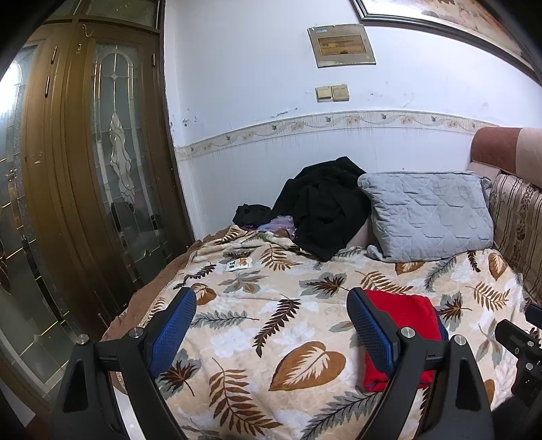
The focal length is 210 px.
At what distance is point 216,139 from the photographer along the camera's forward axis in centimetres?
118.8

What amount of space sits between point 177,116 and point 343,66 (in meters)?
1.10

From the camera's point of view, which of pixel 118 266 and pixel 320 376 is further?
pixel 118 266

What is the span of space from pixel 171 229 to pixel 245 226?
1.813 ft

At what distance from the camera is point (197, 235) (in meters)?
1.45

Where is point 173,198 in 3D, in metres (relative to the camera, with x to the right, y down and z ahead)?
(-0.639, -0.230, 1.266)

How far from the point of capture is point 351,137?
931 millimetres

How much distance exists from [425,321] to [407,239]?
1.107 feet

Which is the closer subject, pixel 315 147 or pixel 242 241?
pixel 242 241

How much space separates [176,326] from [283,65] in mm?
1267

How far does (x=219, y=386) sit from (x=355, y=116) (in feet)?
3.90

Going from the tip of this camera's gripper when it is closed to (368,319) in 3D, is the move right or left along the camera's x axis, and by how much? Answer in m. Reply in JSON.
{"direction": "right", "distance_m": 0.046}

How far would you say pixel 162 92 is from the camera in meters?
1.03

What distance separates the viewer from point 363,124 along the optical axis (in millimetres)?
881

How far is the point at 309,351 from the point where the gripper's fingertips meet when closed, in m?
0.35

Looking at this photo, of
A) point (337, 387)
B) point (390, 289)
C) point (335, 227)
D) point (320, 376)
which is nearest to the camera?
point (337, 387)

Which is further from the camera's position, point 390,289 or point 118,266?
point 118,266

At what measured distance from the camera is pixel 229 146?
3.873ft

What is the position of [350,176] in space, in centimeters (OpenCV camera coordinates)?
(36.4, -25.4, 87.2)

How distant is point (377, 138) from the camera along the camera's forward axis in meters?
0.88

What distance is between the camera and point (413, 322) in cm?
33.7

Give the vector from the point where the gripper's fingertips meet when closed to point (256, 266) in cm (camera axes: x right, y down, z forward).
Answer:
(-4.6, 8.8, 61.2)

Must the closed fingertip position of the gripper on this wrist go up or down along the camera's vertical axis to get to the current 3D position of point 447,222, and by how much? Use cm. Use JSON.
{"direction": "up", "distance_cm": 7.1}

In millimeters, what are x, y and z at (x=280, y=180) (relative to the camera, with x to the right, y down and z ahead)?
(59, -294, 1155)

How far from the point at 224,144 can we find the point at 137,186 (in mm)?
589

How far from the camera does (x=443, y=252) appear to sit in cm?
54.1

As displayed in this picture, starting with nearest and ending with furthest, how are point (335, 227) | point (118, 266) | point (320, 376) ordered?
point (320, 376), point (335, 227), point (118, 266)
